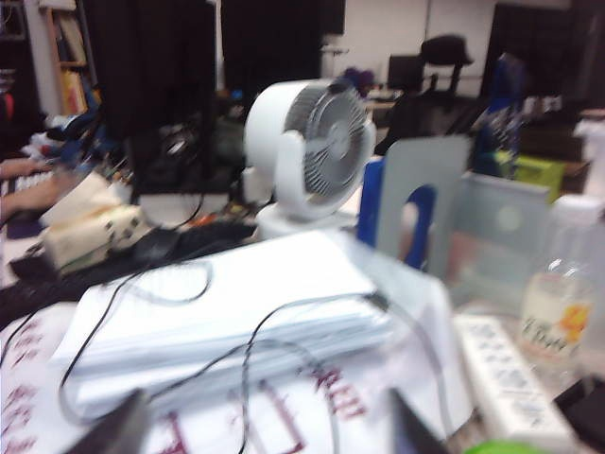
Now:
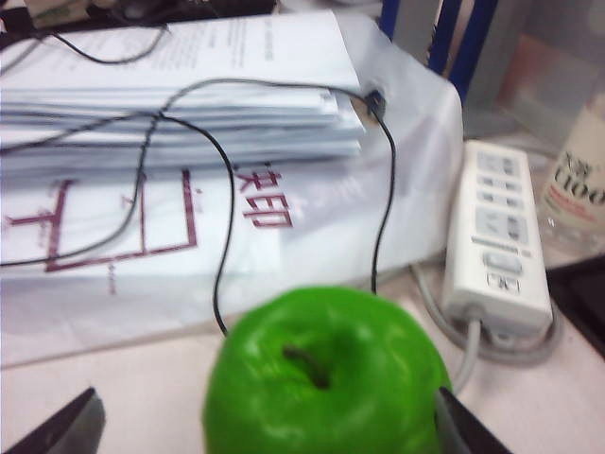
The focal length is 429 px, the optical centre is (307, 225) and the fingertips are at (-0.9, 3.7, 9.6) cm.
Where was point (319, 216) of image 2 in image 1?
[384, 398]
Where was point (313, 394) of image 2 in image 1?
out of view
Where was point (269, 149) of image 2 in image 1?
[327, 350]
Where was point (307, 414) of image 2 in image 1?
out of view
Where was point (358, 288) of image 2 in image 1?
out of view
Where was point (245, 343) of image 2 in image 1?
out of view
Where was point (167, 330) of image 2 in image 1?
out of view
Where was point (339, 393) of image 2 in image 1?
out of view
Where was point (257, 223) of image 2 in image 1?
[345, 416]
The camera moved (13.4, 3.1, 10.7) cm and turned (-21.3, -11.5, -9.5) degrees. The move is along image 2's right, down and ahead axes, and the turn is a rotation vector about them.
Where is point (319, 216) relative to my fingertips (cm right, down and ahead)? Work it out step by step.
Same point in image 1: (384, 398)
Lens distortion: small
With the camera's turn undone = (384, 398) rotated by (21.3, 11.5, 9.5) degrees = (451, 251)
Shift in x = 451 - 319 = 132 px
Pixels from centre = 451 - 307 = 144 px
Depth = (focal length · move right - pixels from centre · move ahead) / shift = (429 · 13.4 - 144 · 10.7) / 132 = (5748.6 - 1540.8) / 132 = 4207.8 / 132 = 31.9 cm
Right of the camera = (x - centre x) · depth / focal length = (319 - 307) · 31.9 / 429 = 0.9 cm
Down from the camera = (y - centre y) · depth / focal length = (216 - 225) · 31.9 / 429 = -0.7 cm
Offset = (right, down, depth) - fingertips = (0.9, -0.7, 31.9) - (-0.9, 3.7, 9.6) = (1.8, -4.4, 22.3) cm
Would closing now pinch that exact spot? no
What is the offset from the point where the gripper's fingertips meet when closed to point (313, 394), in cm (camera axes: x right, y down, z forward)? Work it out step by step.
Same point in image 1: out of view, so can't triangulate
Estimated depth ≈ 12.1 cm
Right of the camera = (x - centre x) · depth / focal length = (313 - 307) · 12.1 / 429 = 0.2 cm
Down from the camera = (y - centre y) · depth / focal length = (394 - 225) · 12.1 / 429 = 4.8 cm
Offset = (right, down, depth) - fingertips = (0.2, 4.8, 12.1) - (-0.9, 3.7, 9.6) = (1.1, 1.1, 2.5) cm
Would closing now pinch that exact spot? no
